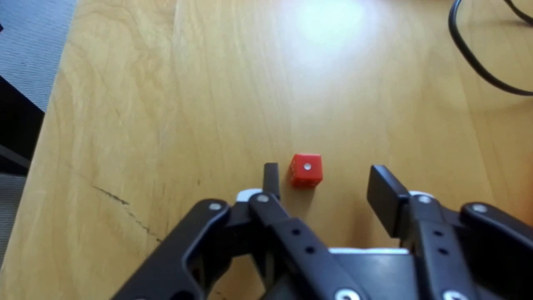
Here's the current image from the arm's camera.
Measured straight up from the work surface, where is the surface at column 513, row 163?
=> It's 0 mm up.
